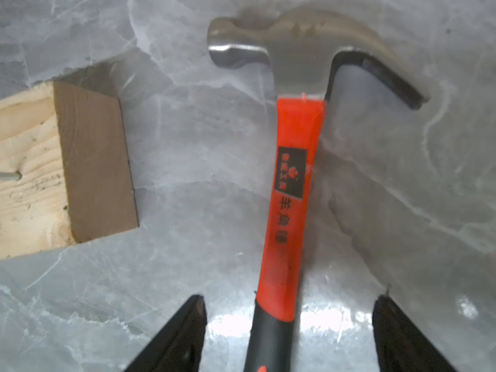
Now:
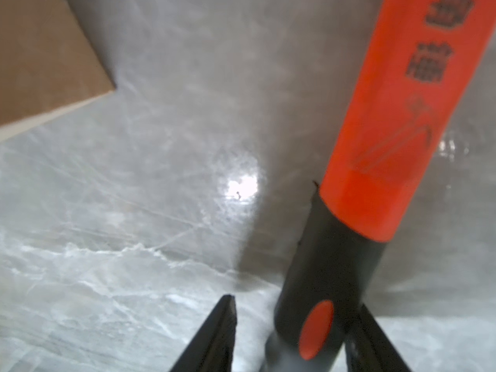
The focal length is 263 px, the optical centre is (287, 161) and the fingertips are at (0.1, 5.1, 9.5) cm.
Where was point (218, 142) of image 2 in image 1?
[177, 260]
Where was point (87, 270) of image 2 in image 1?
[75, 336]
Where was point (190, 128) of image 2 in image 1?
[166, 250]
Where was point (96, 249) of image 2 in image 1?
[89, 318]
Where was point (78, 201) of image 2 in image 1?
[94, 283]
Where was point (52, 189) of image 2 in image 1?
[83, 273]
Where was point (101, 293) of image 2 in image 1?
[75, 358]
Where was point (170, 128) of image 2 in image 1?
[156, 249]
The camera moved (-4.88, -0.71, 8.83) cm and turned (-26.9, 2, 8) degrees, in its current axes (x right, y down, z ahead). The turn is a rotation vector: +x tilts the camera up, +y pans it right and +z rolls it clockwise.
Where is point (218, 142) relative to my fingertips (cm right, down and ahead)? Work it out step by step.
Match in image 1: (177, 260)
Lens distortion: small, but non-square pixels can throw off triangulation
Depth by eye: about 7.6 cm
Right of the camera = (x - centre x) * depth / focal length = (218 - 287) * 7.6 / 263 = -2.0 cm
Down from the camera = (y - centre y) * depth / focal length = (142 - 161) * 7.6 / 263 = -0.5 cm
From the fingertips = (right, down, depth) - fingertips = (-2.0, -0.5, 7.6) - (0.1, 5.1, 9.5) = (-2.1, -5.6, -1.9) cm
Would closing now pinch that exact spot? no
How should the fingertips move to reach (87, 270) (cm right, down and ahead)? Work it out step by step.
Match in image 1: (75, 336)
Lens distortion: small, but non-square pixels can throw off triangulation
Depth by eye: about 11.6 cm
Right of the camera: about -8.8 cm
Down from the camera: about 4.5 cm
From the fingertips = (right, down, depth) - fingertips = (-8.8, 4.5, 11.6) - (0.1, 5.1, 9.5) = (-8.9, -0.6, 2.1) cm
Would closing now pinch that exact spot? no
